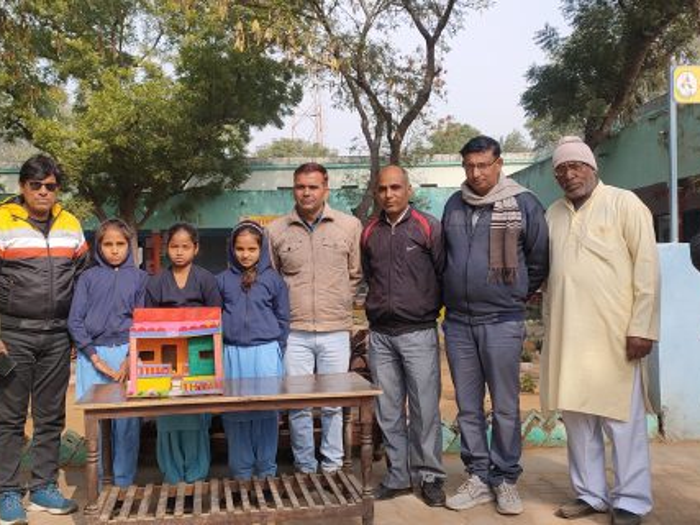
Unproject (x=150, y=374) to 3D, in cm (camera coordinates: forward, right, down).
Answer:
(349, -92, 51)

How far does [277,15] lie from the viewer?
12139 mm

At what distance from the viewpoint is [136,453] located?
4249mm

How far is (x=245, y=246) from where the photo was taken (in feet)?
13.5

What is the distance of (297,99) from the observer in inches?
831

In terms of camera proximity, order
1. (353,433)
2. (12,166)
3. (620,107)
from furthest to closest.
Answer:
(12,166) → (620,107) → (353,433)

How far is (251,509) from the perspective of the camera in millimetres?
3558

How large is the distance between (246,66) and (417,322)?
628 inches

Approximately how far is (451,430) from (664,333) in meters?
1.69

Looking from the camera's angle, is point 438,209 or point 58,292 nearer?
point 58,292

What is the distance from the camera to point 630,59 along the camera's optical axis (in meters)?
13.5

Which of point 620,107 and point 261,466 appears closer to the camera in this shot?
point 261,466

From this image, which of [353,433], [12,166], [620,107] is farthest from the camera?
[12,166]

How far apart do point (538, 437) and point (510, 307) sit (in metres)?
1.97

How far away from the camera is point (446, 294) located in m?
4.12

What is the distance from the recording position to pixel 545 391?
410cm

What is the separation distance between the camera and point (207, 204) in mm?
24354

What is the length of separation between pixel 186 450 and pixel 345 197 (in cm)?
1995

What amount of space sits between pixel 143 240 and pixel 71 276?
75.3 ft

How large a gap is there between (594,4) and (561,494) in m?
11.8

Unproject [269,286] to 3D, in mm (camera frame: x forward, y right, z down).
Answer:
(4136, -435, 128)

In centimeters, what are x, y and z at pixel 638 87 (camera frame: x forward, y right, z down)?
(1527, 564, -342)

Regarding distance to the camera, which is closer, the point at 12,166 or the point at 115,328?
the point at 115,328
